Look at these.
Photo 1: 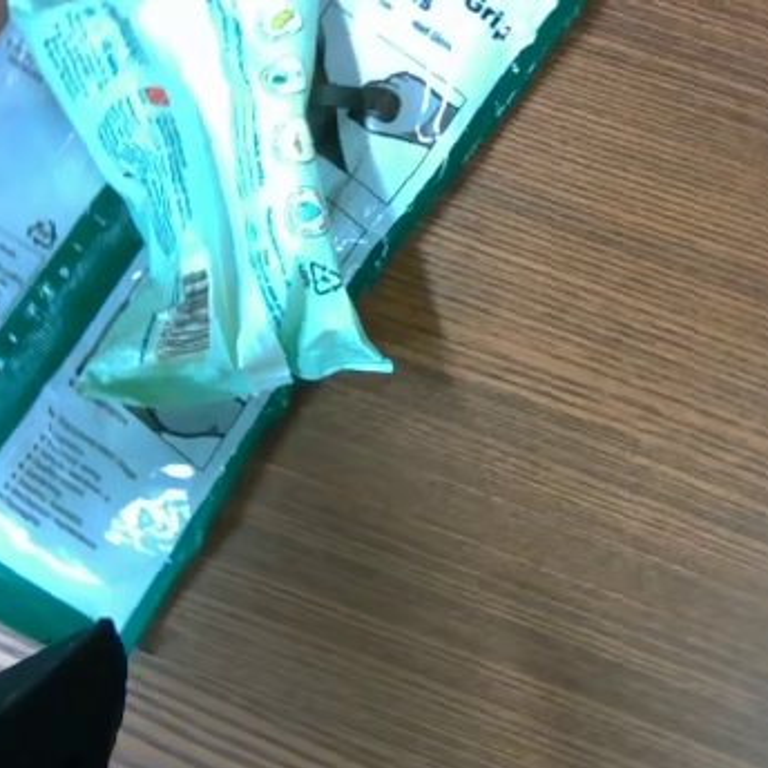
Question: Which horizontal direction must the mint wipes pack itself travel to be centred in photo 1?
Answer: right

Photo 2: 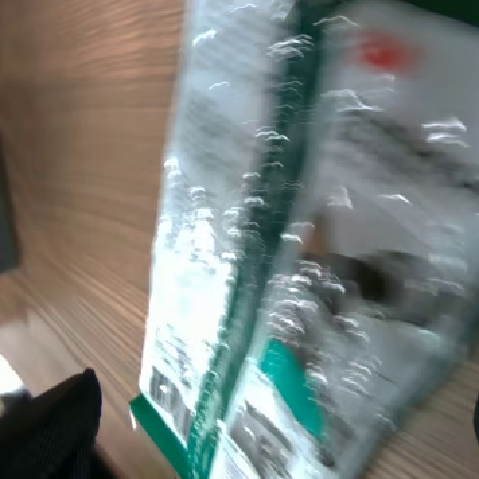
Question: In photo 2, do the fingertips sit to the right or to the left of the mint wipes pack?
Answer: left

